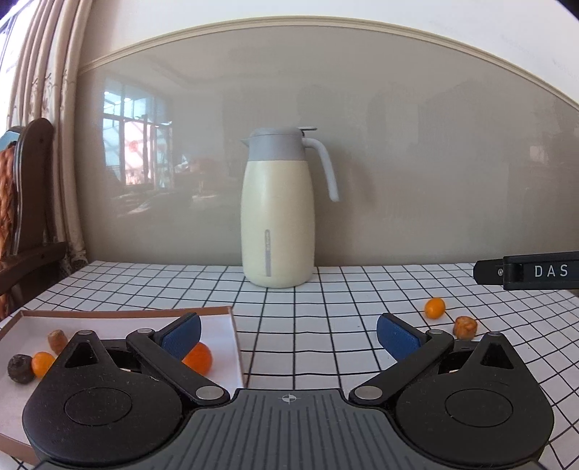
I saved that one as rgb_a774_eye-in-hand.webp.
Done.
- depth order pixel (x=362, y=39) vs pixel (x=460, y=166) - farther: pixel (x=460, y=166)
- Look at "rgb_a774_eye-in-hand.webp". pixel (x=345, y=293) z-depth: 0.45 m
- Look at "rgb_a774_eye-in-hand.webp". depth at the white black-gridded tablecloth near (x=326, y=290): 0.46 m
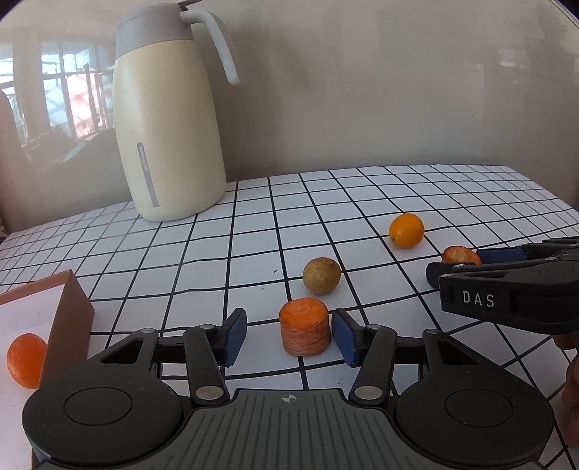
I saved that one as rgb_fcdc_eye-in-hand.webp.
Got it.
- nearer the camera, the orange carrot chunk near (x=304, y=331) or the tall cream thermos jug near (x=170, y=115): the orange carrot chunk
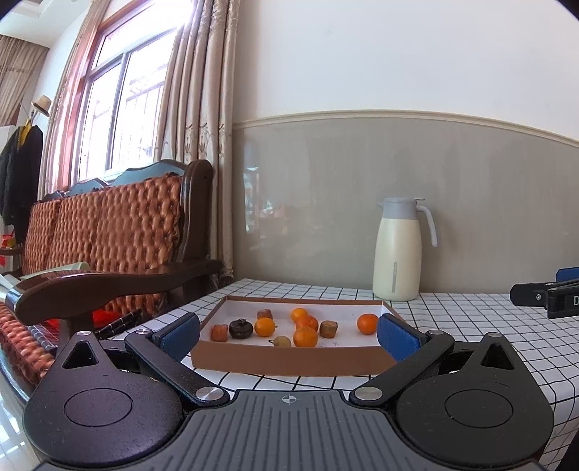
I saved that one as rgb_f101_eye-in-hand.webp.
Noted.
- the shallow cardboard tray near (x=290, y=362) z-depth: 0.34 m
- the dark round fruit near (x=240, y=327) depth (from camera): 0.45 m
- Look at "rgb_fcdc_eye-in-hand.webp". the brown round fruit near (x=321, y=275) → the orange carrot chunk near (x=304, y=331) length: 0.05 m
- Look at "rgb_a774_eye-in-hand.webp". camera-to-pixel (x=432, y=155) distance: 0.52 m
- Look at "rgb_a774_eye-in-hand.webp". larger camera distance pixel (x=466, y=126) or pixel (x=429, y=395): pixel (x=466, y=126)
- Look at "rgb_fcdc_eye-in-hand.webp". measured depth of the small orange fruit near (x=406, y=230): 0.22 m
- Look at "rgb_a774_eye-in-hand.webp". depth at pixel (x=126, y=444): 0.04 m
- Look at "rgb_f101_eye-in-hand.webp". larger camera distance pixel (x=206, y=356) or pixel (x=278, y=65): pixel (x=278, y=65)
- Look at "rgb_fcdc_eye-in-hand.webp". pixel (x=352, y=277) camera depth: 0.21 m
